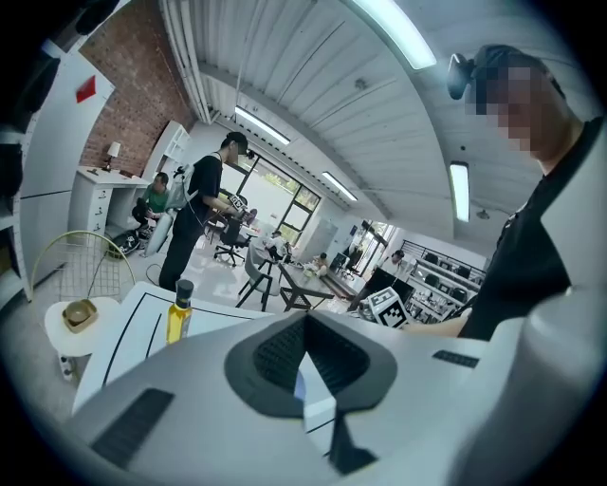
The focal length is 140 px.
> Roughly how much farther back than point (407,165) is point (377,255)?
approx. 8.4 ft
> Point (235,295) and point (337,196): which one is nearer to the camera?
point (235,295)
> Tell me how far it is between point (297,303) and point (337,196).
approx. 12.5 ft
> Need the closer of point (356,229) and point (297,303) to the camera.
point (297,303)
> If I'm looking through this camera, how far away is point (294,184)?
approx. 14.2 ft
